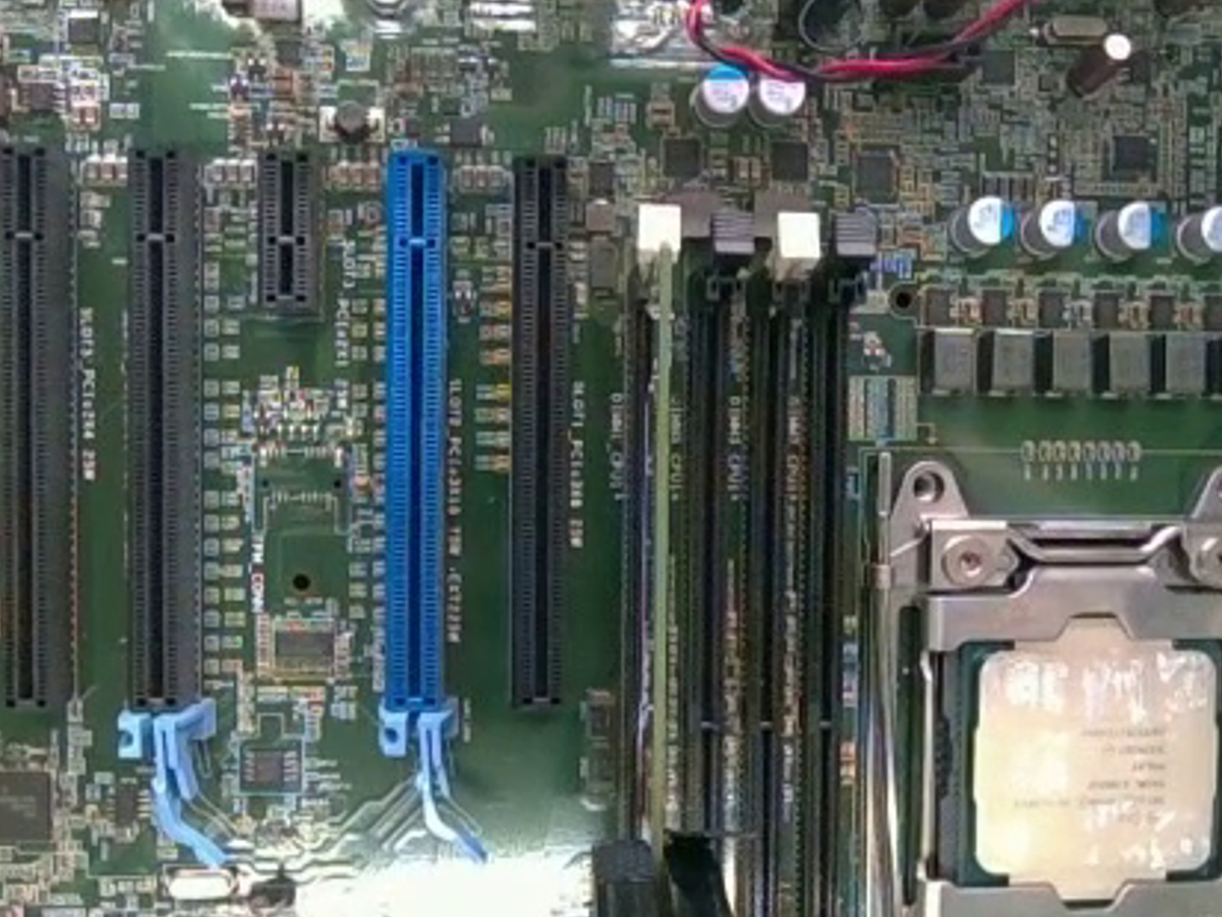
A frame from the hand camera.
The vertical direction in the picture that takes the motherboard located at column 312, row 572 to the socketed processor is down.
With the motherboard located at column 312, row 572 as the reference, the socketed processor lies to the right in the picture.
